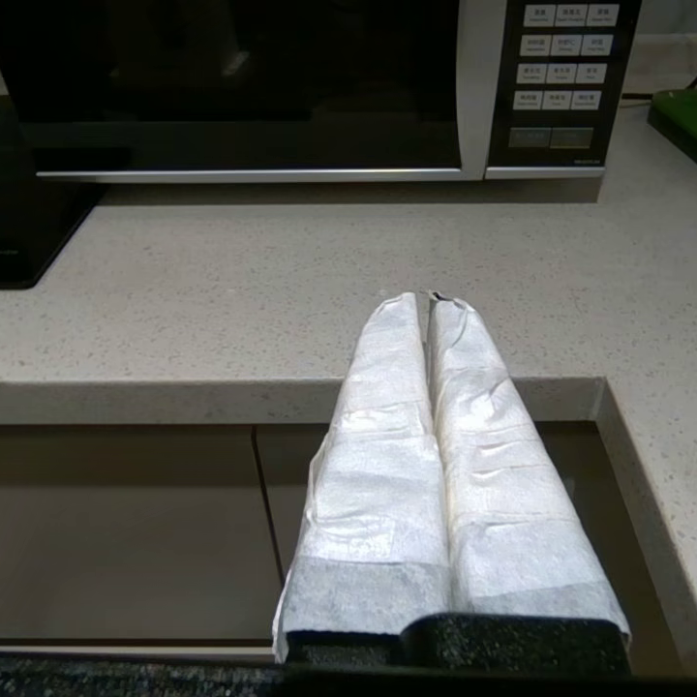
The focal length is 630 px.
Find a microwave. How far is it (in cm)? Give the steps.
Pixel: (171, 90)
Endpoints: (8, 91), (621, 91)
Apparent size = 621 − 8 = 613 px
True size ≈ 48.2 cm
Depth = focal length × true size / apparent size = 630 × 48.2 / 613 = 49.5 cm
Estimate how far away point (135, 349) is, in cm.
40.9
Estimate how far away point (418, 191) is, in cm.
57.5
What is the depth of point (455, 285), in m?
0.46
